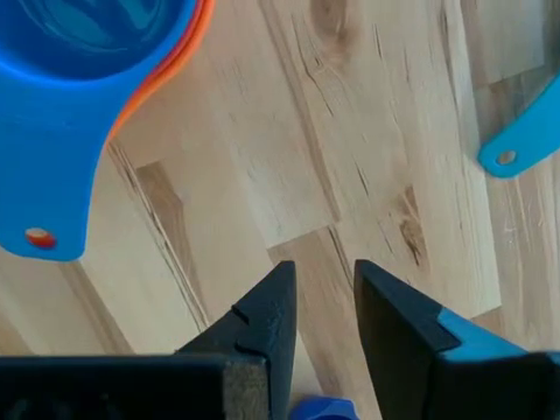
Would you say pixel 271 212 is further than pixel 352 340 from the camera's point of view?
No

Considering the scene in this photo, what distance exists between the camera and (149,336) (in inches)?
8.19

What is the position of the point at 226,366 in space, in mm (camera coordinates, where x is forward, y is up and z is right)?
(34, -14, -5)

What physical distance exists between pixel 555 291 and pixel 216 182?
0.241 metres

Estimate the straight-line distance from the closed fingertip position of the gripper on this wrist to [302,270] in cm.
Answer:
10.5

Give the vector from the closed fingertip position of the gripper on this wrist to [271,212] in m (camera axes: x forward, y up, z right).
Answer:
(0.090, 0.017, -0.019)

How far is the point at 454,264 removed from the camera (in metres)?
0.230

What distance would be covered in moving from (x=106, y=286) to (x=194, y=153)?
0.082 m

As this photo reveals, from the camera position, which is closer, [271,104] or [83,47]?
[83,47]

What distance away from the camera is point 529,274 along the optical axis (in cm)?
24.3

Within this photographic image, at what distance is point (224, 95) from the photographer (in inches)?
6.96

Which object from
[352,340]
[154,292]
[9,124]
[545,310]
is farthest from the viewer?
[545,310]

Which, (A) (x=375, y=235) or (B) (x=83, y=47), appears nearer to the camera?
(B) (x=83, y=47)

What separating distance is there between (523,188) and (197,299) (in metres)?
0.202

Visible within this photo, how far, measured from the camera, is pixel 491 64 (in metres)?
0.195

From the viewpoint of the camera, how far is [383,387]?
8.2cm

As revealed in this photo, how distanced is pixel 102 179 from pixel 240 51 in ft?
0.286

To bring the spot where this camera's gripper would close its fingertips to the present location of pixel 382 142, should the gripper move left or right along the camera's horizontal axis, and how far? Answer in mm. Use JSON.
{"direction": "right", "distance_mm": 39}

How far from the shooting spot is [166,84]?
17.1cm

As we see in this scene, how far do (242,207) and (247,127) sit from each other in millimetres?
40

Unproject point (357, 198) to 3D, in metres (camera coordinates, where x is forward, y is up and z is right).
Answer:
(0.205, 0.006, 0.042)

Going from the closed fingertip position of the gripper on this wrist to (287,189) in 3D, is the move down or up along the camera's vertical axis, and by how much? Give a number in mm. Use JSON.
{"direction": "up", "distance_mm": 29}

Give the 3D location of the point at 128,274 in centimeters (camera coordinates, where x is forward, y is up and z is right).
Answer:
(19.5, -3.3, -7.7)

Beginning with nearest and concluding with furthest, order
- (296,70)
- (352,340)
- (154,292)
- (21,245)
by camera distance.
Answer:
1. (21,245)
2. (296,70)
3. (154,292)
4. (352,340)

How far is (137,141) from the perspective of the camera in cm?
17.6

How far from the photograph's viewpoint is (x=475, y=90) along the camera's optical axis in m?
0.197

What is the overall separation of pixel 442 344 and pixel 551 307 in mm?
260
